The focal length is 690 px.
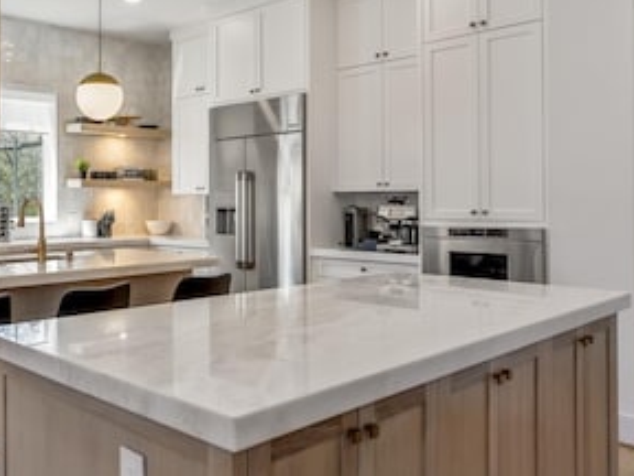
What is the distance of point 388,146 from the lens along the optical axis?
5.04 meters

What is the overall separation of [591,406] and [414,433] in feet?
3.75

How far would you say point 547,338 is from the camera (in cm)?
220

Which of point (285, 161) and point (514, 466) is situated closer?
point (514, 466)

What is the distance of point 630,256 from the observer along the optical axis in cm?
372

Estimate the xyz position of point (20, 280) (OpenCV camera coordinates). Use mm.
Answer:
(-1383, 203, 3038)

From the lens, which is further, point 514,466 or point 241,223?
point 241,223

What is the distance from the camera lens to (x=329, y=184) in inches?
208

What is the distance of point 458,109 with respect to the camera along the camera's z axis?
432 cm

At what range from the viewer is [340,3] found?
530 centimetres

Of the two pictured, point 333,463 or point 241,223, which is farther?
point 241,223

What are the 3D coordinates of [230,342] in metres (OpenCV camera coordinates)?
(-0.22, 0.26, 1.70)

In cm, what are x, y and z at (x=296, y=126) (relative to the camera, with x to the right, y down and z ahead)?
(-18, -84, 516)

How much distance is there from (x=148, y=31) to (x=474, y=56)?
360 cm

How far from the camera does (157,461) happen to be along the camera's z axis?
1.33 m

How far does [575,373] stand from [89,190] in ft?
16.9

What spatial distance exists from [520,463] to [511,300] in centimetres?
56

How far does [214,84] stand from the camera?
5786mm

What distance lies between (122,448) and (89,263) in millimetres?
2367

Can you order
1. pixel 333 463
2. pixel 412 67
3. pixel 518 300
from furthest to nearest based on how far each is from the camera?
1. pixel 412 67
2. pixel 518 300
3. pixel 333 463

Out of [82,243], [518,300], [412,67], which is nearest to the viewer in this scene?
[518,300]

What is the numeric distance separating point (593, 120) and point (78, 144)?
4.52 m

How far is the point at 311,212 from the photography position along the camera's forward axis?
5.11 m
